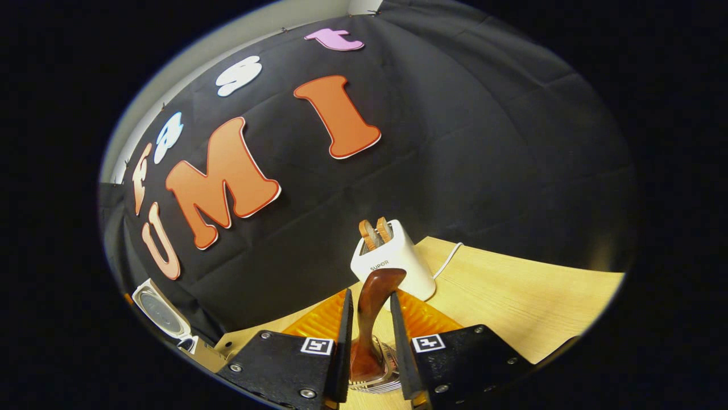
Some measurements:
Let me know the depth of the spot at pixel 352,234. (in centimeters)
About 52.1 cm.
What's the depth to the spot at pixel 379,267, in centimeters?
About 30.2 cm.
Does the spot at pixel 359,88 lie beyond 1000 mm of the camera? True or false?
False.
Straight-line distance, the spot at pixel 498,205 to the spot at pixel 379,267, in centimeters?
About 47.3 cm.
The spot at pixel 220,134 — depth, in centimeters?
About 37.1 cm.
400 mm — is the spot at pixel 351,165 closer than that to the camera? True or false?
False.
